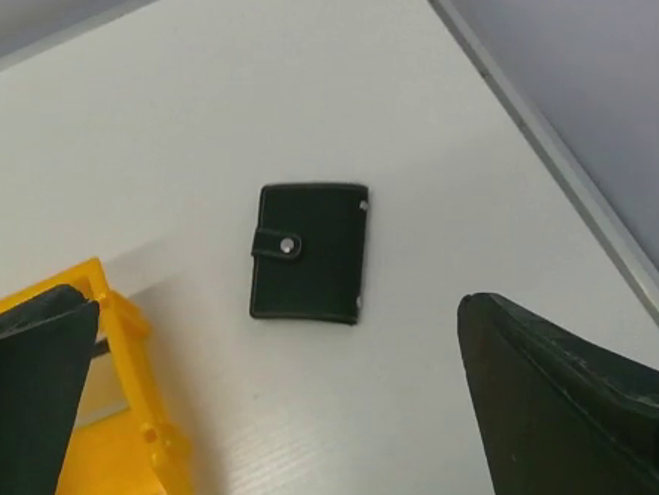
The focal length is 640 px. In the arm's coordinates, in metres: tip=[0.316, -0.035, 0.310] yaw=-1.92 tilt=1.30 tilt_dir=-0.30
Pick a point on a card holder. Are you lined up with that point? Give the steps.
Card holder: pixel (313, 213)
Going straight down, the gripper lands at: (354, 431)
Error right in the image ≈ -0.022 m
Error up in the image ≈ 0.155 m
Image right, in the arm's axes = (cos(yaw), sin(yaw)) = (cos(-1.92), sin(-1.92)) = (-0.342, -0.940)
Image up, in the arm's axes = (-sin(yaw), cos(yaw)) = (0.940, -0.342)
Move = error right × image right + error up × image up = -0.022 × (-0.342, -0.940) + 0.155 × (0.940, -0.342) = (0.153, -0.032) m
Goal = tip + move = (0.316, -0.035) + (0.153, -0.032) = (0.469, -0.067) m
Length of the move = √(0.153² + (-0.032)²) = 0.156 m
Lined up (within 0.02 m)? 0.156 ≥ 0.02, so no
